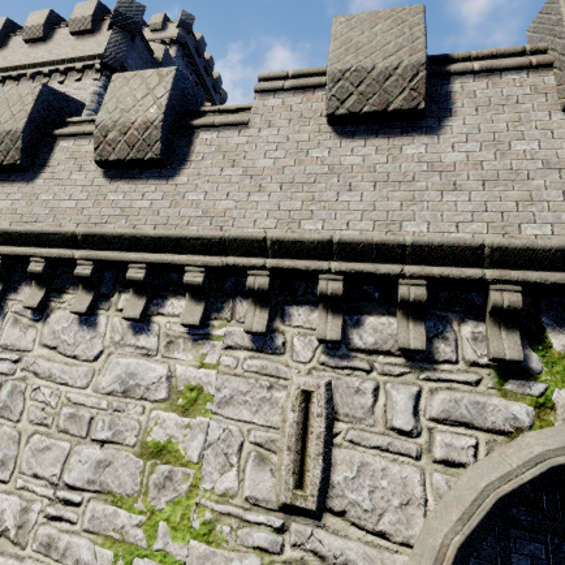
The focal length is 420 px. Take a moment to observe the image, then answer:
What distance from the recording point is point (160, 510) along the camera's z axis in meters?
5.59

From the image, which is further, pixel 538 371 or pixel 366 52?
pixel 366 52

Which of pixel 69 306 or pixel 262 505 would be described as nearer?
pixel 262 505

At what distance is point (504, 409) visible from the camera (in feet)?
17.3

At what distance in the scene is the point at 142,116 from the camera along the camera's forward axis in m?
6.52

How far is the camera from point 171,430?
5.87m

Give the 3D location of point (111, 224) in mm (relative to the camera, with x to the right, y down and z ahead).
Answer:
(-2857, -971, 6571)

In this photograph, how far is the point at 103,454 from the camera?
19.5ft

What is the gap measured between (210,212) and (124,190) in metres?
1.73

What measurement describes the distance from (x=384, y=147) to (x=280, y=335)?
3062mm

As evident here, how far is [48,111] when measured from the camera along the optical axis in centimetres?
761

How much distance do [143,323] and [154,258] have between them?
1.04 meters

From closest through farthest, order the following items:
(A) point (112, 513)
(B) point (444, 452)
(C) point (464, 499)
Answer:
(C) point (464, 499) < (B) point (444, 452) < (A) point (112, 513)

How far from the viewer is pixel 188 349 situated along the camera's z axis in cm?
619

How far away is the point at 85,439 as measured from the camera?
6048 mm

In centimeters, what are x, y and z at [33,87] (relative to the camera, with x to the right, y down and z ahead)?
(-499, -389, 739)

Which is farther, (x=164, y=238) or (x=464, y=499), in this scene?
(x=164, y=238)

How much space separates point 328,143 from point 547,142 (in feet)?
9.05

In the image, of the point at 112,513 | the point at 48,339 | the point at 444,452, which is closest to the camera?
the point at 444,452

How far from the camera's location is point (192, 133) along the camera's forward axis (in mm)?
6862

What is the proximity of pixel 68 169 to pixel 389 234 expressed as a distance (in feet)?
19.0

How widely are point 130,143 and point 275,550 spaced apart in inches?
239

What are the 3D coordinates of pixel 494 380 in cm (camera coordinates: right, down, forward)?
(241, 109, 536)
